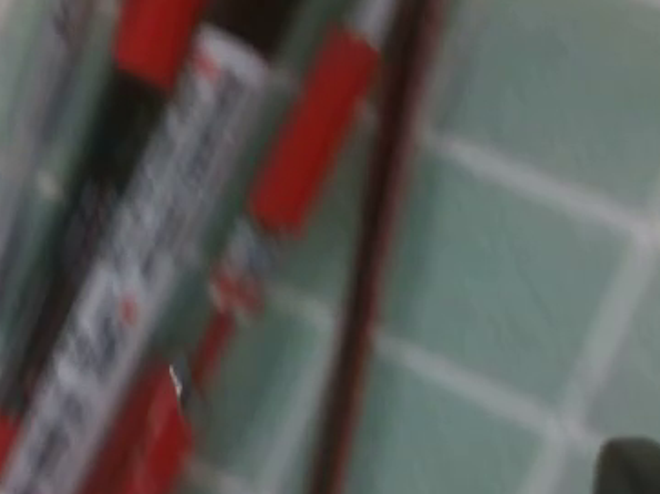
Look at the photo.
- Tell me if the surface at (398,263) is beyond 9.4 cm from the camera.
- Yes
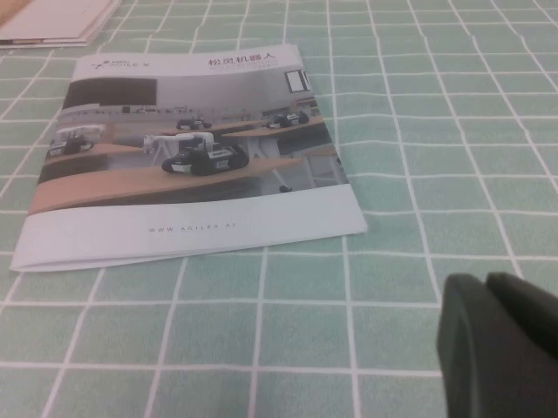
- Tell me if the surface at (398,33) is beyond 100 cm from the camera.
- No
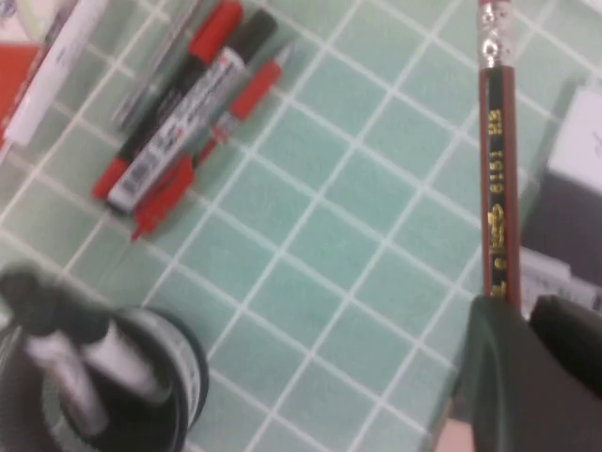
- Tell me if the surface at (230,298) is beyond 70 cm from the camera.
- No
